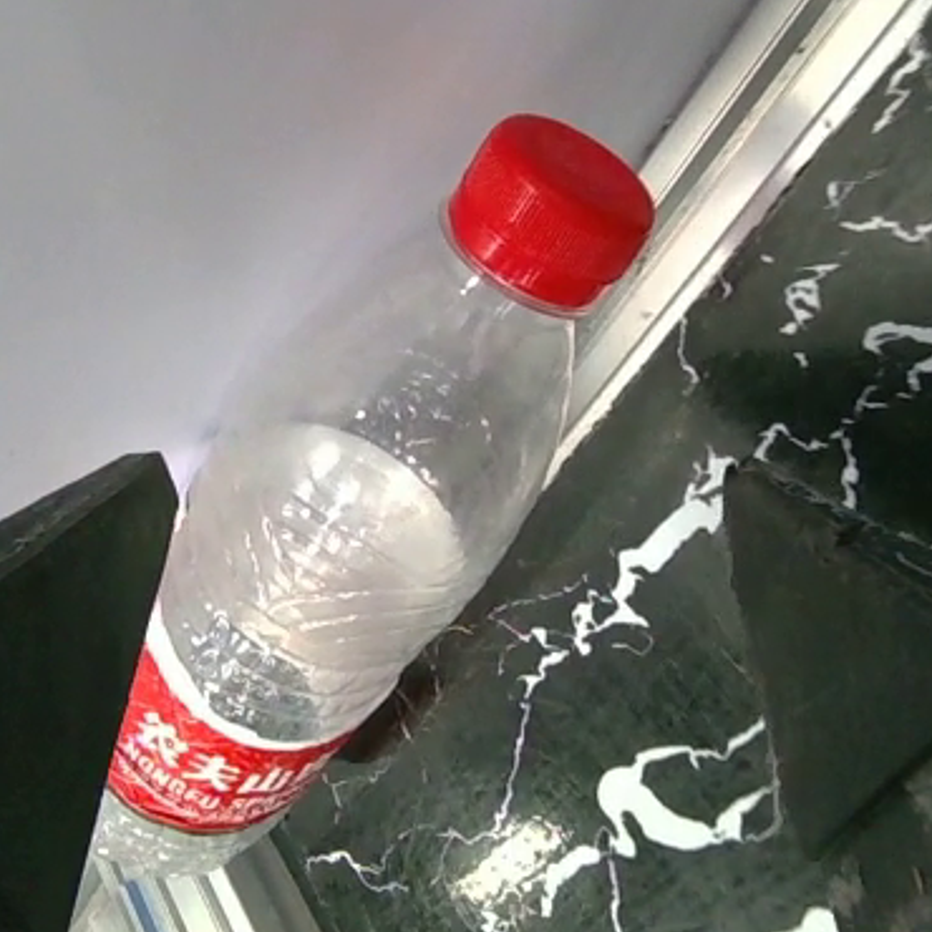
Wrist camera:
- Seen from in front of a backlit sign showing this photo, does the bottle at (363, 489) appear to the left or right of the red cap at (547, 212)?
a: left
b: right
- a
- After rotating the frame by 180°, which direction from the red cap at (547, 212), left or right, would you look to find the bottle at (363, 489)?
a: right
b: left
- a
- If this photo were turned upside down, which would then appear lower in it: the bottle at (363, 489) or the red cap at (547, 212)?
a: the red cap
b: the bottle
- a
